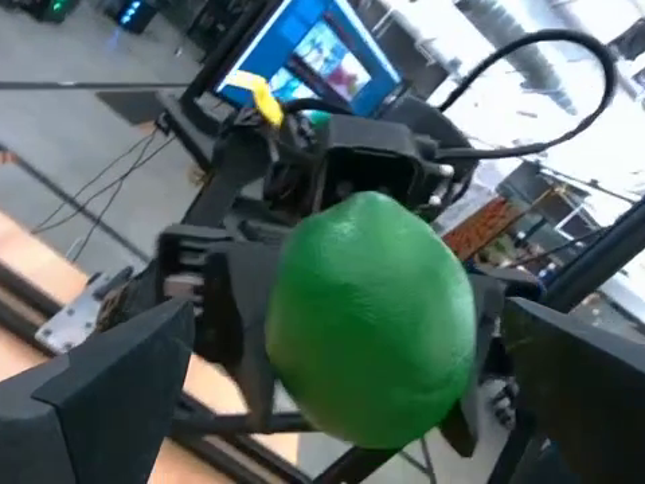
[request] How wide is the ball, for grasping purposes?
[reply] 0.064 m.
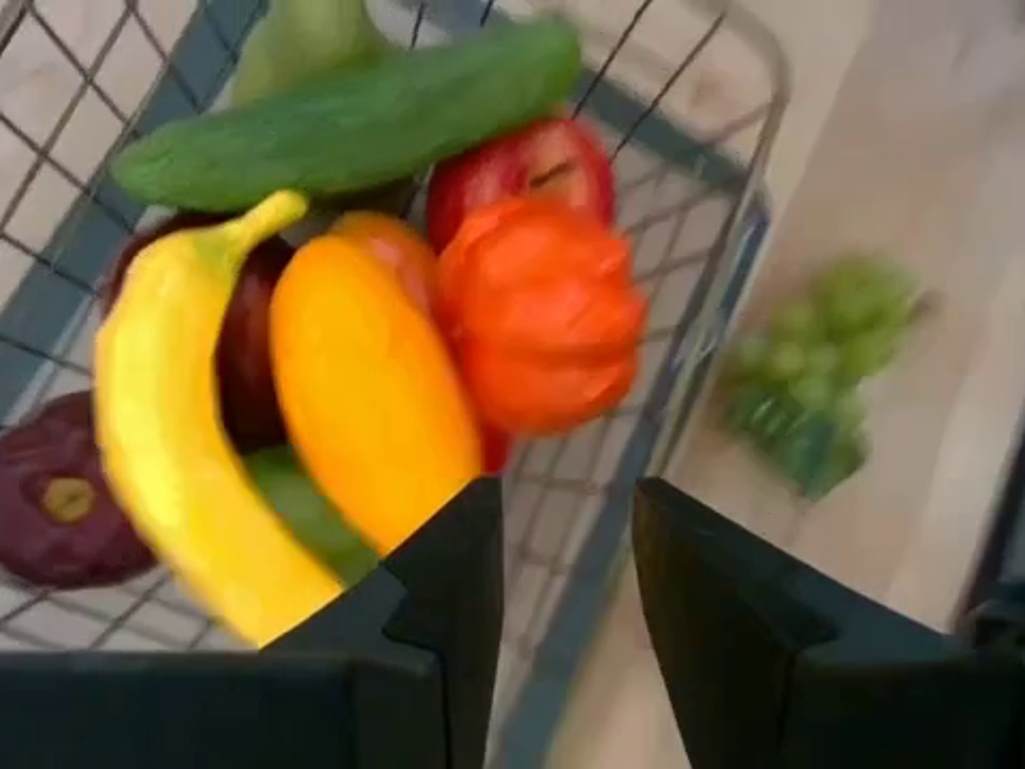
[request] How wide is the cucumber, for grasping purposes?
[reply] 0.037 m.
